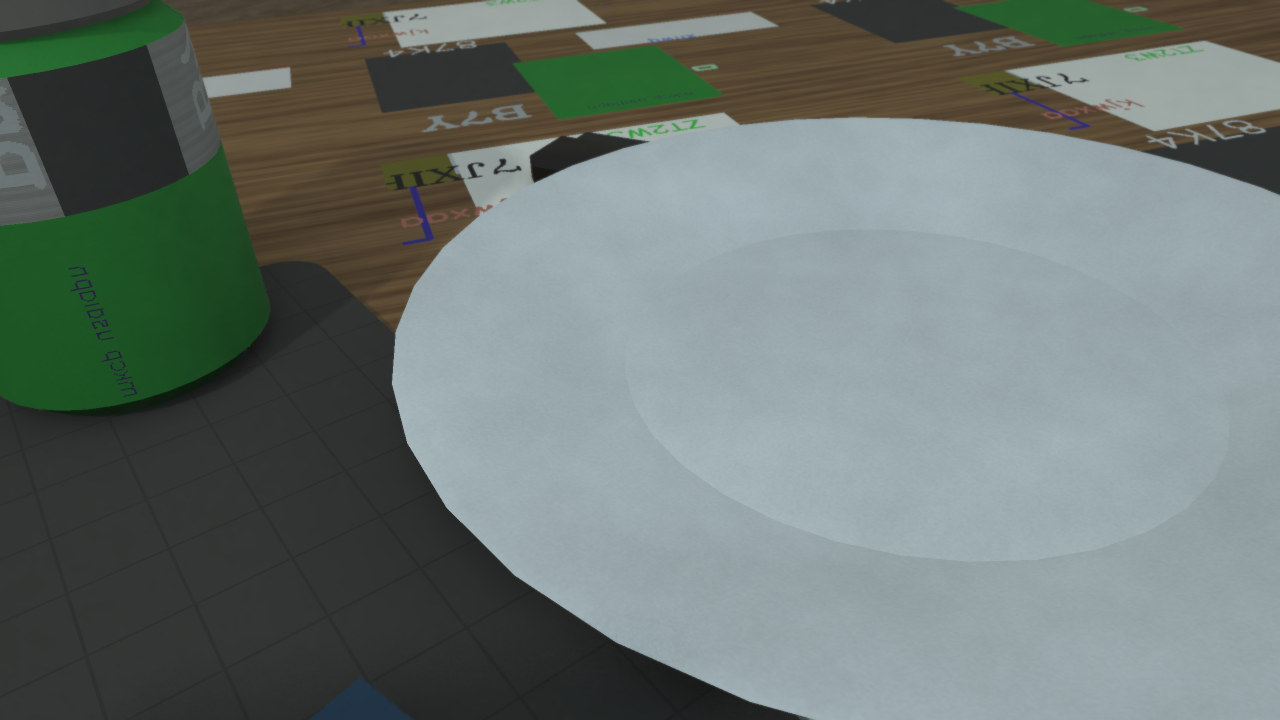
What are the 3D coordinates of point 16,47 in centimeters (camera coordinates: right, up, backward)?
(-11.1, 5.6, -16.2)

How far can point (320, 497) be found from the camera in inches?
7.06

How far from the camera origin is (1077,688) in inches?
4.78

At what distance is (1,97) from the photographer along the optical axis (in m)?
0.161

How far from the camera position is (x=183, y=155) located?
0.619ft

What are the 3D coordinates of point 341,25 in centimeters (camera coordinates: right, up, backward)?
(-16.8, 18.8, -51.2)

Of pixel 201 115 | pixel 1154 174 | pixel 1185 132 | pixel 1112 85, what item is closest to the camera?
pixel 201 115

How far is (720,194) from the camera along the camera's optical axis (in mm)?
273

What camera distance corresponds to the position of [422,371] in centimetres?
18.4

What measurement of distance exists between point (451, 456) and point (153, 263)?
0.081 m

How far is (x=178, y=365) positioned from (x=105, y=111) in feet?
0.184

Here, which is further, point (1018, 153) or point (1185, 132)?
point (1185, 132)

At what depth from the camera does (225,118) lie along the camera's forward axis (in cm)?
38.3

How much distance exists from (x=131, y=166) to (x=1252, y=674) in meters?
0.207

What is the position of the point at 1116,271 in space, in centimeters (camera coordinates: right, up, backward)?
(12.4, 2.3, -23.7)

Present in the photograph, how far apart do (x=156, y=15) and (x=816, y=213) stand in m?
0.175

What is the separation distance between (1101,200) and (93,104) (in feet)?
0.811

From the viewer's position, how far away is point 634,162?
276mm

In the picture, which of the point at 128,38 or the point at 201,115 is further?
the point at 201,115

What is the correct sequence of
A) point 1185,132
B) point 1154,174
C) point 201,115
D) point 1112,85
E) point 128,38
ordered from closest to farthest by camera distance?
point 128,38
point 201,115
point 1154,174
point 1185,132
point 1112,85

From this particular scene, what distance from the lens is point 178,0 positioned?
299.7 centimetres

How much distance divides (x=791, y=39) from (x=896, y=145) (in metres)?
0.193

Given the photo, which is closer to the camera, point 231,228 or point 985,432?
point 985,432
